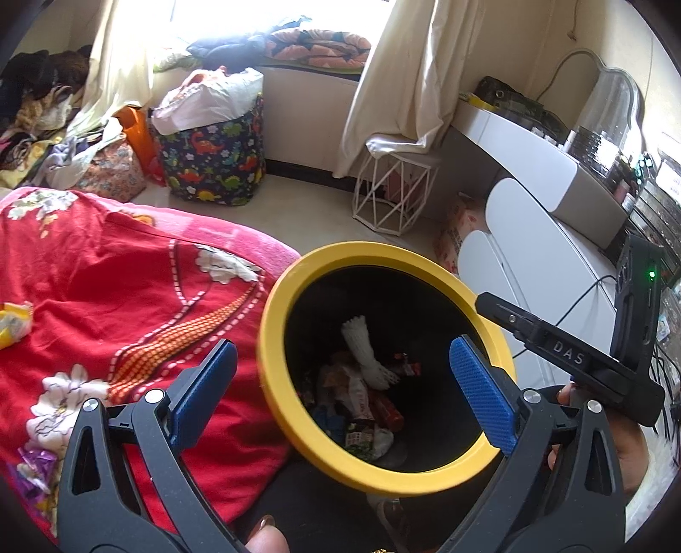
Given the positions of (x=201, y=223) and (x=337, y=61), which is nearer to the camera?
(x=201, y=223)

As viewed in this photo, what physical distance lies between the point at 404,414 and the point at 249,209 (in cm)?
110.9

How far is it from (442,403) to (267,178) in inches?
55.37

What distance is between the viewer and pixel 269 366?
16.7cm

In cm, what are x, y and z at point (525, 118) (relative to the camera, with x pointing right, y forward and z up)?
(83.7, 81.3, 69.1)

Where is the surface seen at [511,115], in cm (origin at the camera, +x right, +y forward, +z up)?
(76.4, 82.7, 69.6)

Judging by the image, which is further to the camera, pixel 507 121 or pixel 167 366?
pixel 507 121

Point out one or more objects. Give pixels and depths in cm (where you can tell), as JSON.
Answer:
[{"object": "yellow wrapper", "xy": [15, 323]}, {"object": "bin", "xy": [298, 417], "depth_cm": 14.9}, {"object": "purple wrapper", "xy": [36, 464]}]

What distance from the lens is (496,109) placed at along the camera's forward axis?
85.8 cm

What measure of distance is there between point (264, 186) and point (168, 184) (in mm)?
525

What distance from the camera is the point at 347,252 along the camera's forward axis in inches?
11.43

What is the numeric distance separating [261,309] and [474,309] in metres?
0.249

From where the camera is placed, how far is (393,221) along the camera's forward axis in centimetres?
131.7

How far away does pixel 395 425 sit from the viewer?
0.351m

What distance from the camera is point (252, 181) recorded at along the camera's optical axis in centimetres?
116.2

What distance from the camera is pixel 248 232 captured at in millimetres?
336

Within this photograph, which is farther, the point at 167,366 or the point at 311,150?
the point at 311,150

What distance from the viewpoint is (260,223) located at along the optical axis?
1130 mm
